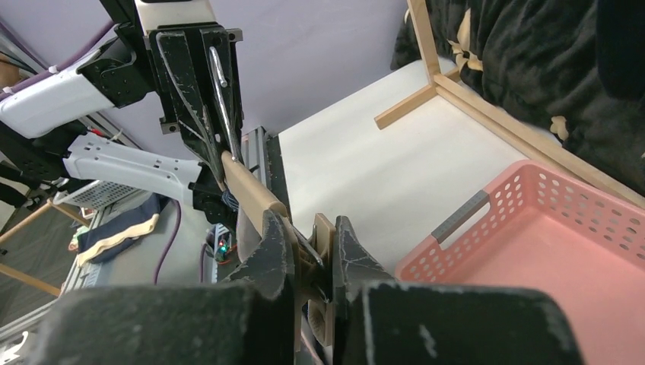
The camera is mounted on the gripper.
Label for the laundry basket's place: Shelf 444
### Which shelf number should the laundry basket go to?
Shelf 444

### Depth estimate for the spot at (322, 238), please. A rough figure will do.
11cm

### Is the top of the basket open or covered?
The top of the basket is open.

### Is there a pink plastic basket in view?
Yes, there is.

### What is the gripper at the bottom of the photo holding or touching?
It is holding a light brown wooden piece between its fingers.

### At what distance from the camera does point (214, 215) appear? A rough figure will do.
55cm

